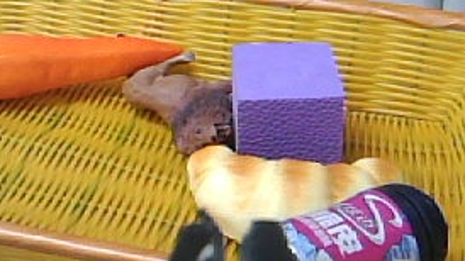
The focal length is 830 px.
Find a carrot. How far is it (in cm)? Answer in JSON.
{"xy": [5, 65], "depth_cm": 51.4}
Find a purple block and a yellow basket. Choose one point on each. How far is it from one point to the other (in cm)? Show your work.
Purple block: at (289, 85), depth ~ 45.4 cm
Yellow basket: at (46, 199), depth ~ 44.8 cm
Difference in the image plane ~ 14.5 cm
Depth difference = 45.4 - 44.8 = 0.6 cm
Straight-line distance = sqrt(difference in the image plane**2 + depth difference**2) = sqrt(14.5**2 + 0.6**2) = 14.5 cm
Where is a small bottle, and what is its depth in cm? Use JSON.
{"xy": [379, 241], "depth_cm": 35.9}
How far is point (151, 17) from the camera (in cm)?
57.1
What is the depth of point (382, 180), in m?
0.42
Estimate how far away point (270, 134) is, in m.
0.45
